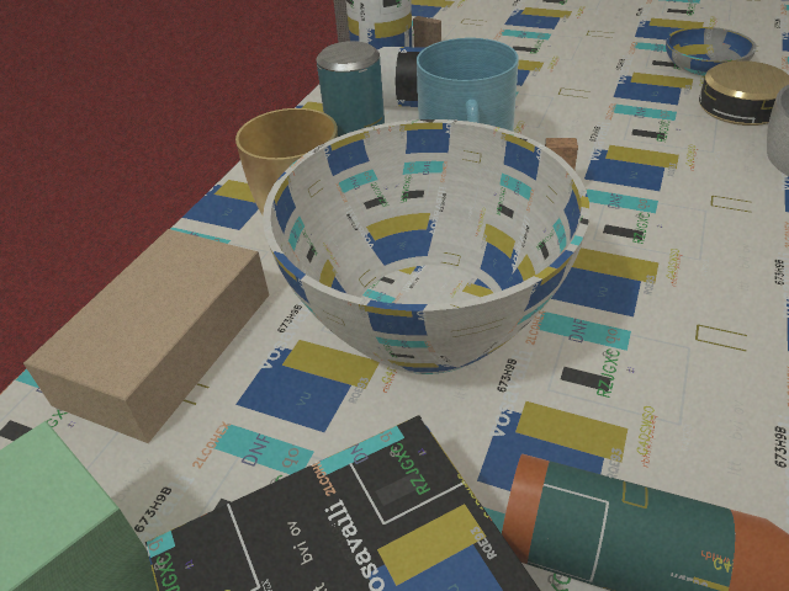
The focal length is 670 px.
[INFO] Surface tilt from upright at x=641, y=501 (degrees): 77
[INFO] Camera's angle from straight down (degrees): 47
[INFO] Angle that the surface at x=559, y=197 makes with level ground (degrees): 77
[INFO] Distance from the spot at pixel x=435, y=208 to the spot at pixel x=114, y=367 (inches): 10
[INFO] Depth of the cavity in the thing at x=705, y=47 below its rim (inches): 1
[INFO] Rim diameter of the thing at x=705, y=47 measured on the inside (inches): 4
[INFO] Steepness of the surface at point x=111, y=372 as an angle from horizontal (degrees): 0
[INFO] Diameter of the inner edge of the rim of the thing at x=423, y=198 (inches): 8
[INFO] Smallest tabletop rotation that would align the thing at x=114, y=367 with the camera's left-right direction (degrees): 66
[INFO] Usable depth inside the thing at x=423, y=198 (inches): 4
